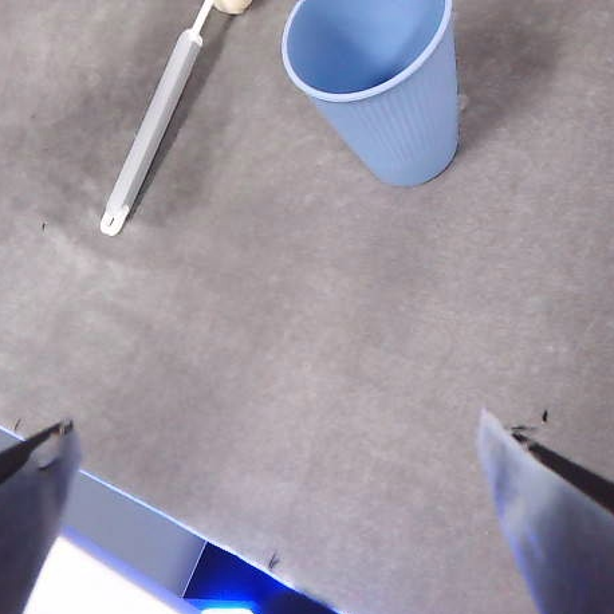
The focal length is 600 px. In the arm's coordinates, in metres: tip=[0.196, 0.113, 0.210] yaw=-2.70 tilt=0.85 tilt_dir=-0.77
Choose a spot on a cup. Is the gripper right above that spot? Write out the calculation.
Cup: at (381, 93)
Spot straight below the gripper: (429, 523)
Error right in the image: about 0.013 m, after correcting for the viewing angle (in raw pixels, the point is left of the landing spot)
Error up in the image: about 0.172 m
Image right, in the arm's axes = (cos(yaw), sin(yaw)) = (cos(-2.70), sin(-2.70)) = (-0.904, -0.427)
Image up, in the arm's axes = (-sin(yaw), cos(yaw)) = (0.427, -0.904)
Move = error right * image right + error up * image up = 0.013 * (-0.904, -0.427) + 0.172 * (0.427, -0.904) = (0.062, -0.161) m
Goal = tip + move = (0.196, 0.113) + (0.062, -0.161) = (0.258, -0.048) m
Length of the move = sqrt(0.062^2 + (-0.161)^2) = 0.173 m
Lined up (within 0.02 m)? 0.173 >= 0.02, so no
